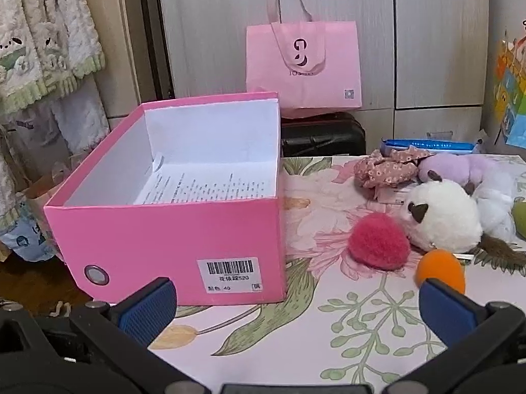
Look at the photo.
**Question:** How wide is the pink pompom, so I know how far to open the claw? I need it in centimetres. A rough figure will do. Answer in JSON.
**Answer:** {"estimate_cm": 6}

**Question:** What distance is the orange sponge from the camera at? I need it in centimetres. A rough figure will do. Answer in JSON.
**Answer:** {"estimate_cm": 31}

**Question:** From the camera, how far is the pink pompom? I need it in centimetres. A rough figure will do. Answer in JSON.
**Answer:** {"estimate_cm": 34}

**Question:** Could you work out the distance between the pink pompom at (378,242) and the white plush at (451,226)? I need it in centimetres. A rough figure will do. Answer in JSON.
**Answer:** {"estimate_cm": 7}

